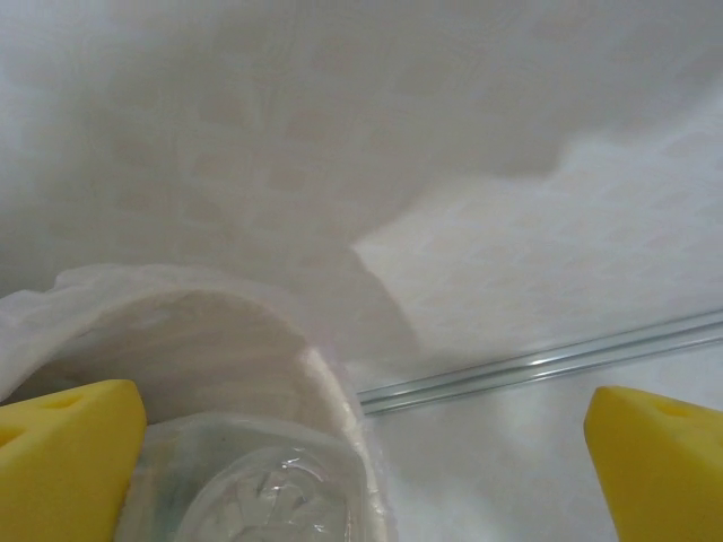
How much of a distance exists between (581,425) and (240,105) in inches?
22.67

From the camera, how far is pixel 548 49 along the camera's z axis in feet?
0.74

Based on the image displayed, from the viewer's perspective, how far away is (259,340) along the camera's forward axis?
24.6 centimetres

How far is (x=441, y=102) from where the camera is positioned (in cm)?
25.1

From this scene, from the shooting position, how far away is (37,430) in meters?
0.07

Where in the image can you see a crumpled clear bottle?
(266, 497)

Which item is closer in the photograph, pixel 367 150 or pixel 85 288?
pixel 85 288

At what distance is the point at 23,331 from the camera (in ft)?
0.37

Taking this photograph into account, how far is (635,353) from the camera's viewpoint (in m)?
0.58

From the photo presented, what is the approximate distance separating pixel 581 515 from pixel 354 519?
405mm

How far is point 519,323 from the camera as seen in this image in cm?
52.6

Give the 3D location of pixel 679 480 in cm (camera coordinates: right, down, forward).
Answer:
(5.0, 3.3, 6.8)

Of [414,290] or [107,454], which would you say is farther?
[414,290]

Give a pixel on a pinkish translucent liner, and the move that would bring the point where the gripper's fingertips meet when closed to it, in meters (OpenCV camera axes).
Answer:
(328,388), offset (-0.021, 0.045, 0.178)

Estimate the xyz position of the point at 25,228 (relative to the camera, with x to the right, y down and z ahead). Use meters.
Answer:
(-0.246, -0.030, 0.322)

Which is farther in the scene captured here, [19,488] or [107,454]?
[107,454]

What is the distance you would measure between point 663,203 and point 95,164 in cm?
41.0

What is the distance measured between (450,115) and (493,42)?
0.05 metres

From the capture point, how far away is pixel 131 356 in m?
0.24
